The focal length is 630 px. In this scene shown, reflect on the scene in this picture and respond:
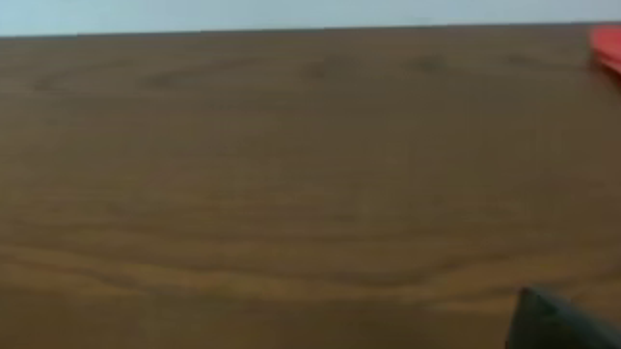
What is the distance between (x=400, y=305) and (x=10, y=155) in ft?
0.944

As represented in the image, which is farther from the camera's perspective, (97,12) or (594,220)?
(97,12)

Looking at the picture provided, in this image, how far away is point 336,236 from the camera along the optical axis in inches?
14.43

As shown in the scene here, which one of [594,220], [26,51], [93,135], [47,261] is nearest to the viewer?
[47,261]

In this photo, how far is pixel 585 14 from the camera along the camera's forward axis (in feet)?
1.916

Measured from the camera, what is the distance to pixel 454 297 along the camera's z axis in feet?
1.093

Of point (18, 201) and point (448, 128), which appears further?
point (448, 128)

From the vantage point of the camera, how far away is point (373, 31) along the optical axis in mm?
589

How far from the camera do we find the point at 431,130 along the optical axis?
1.495 ft

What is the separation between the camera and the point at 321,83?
1.665 feet

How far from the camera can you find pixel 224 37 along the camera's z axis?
0.583 m

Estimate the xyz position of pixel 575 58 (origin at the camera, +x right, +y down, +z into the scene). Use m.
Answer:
(0.209, -0.095, 0.540)

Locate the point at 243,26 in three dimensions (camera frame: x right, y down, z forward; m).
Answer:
(-0.064, -0.142, 0.587)

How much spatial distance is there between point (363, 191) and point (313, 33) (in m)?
0.238

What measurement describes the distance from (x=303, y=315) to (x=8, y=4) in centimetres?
45.3

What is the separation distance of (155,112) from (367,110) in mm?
161

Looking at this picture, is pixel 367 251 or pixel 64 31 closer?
pixel 367 251

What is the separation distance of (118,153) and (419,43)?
0.942ft

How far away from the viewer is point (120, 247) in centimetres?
35.3

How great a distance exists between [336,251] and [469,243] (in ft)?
0.236

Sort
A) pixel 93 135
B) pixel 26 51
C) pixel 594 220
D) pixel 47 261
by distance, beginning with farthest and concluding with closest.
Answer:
pixel 26 51 > pixel 93 135 > pixel 594 220 > pixel 47 261

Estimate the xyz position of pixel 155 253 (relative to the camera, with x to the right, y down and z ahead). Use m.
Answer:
(-0.088, 0.045, 0.351)

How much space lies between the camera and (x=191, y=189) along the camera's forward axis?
0.397 metres
